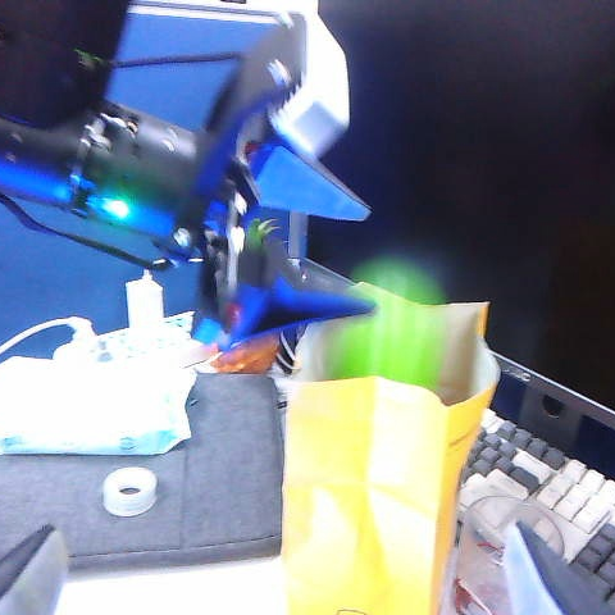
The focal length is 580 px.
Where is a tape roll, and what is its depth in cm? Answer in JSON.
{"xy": [130, 487], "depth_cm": 56.0}
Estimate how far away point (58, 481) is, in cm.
57.6
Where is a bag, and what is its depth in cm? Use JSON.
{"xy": [377, 449], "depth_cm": 30.6}
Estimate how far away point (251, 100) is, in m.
0.23
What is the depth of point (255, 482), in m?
0.60
